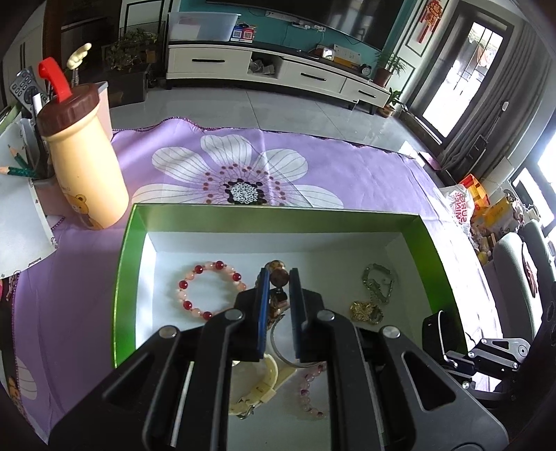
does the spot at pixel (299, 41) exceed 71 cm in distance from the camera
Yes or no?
Yes.
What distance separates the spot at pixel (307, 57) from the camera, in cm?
~129.3 cm.
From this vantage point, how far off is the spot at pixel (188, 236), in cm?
~16.1 cm.
